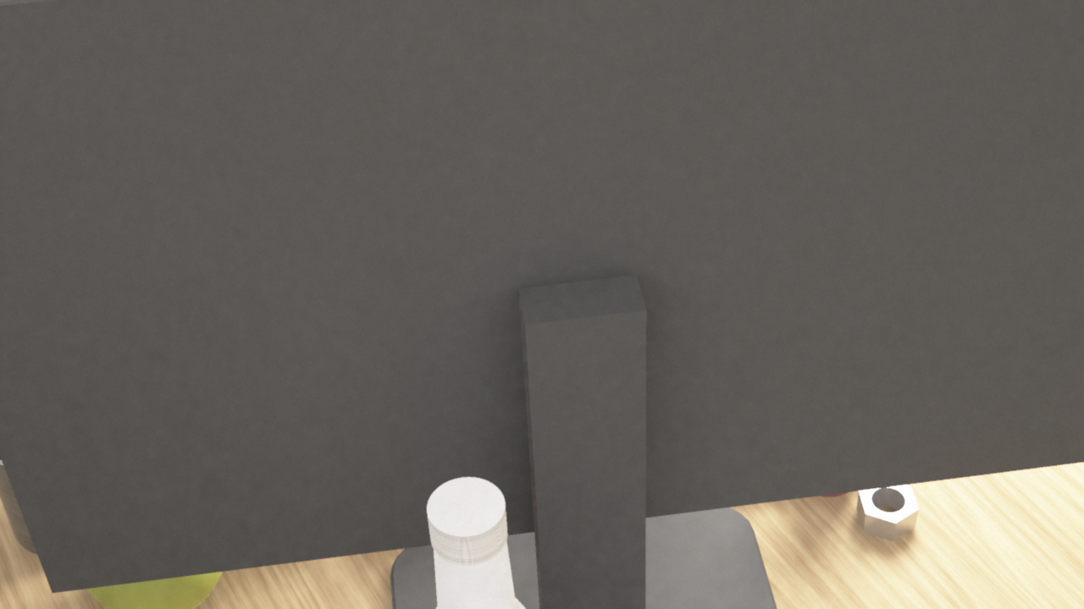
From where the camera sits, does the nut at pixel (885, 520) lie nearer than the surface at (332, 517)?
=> nope
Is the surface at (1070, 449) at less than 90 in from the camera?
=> yep
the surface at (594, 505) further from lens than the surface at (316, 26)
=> yep
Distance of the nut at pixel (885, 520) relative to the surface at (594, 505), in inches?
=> 9.6
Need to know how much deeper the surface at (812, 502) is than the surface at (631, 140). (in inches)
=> 12.2
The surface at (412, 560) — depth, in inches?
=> 38.8
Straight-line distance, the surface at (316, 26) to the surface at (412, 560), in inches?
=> 16.7
